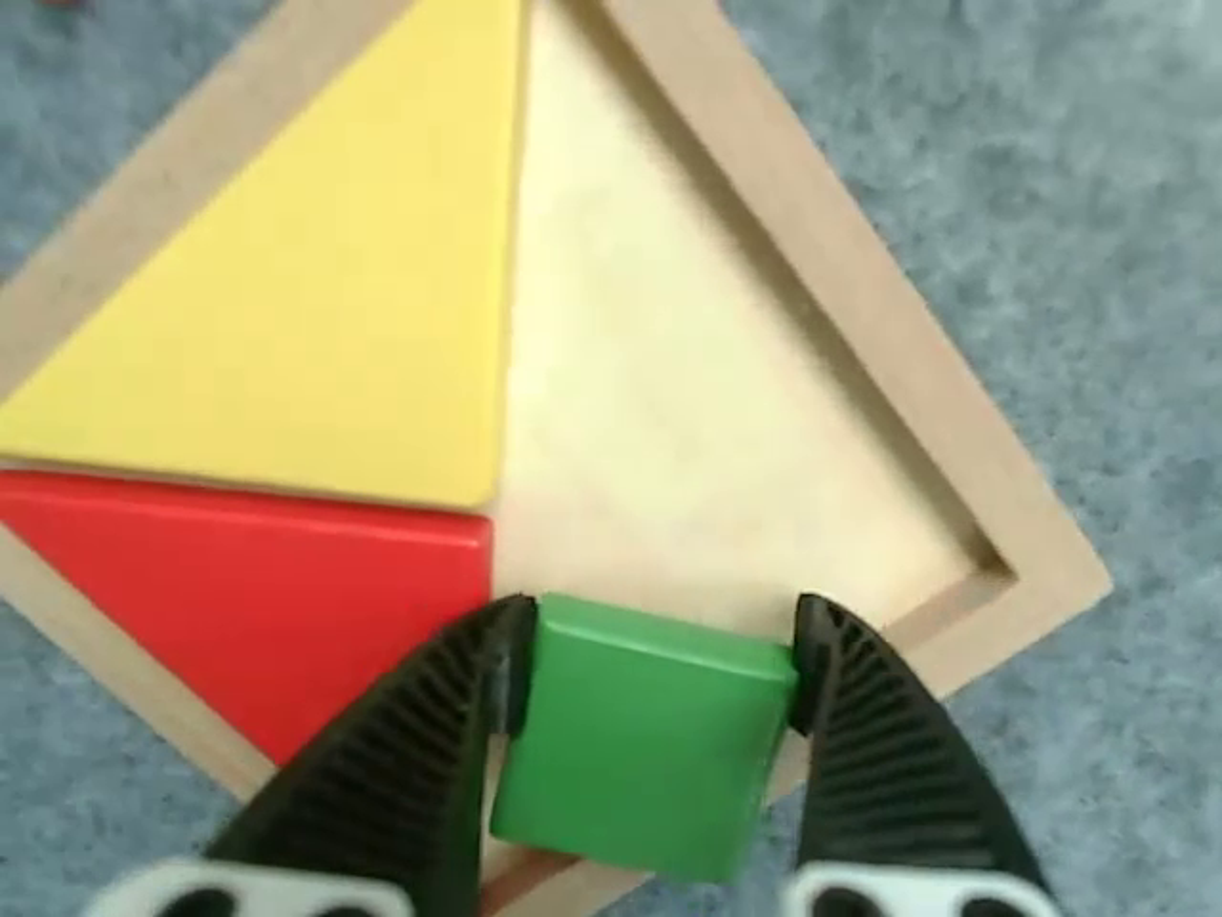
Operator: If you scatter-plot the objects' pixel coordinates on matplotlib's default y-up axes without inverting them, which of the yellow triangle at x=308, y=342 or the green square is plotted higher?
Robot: the green square
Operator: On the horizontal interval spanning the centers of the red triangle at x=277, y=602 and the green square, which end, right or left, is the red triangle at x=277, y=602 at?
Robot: left
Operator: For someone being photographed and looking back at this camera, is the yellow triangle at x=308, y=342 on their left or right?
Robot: right
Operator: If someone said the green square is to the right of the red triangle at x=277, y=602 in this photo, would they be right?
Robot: yes
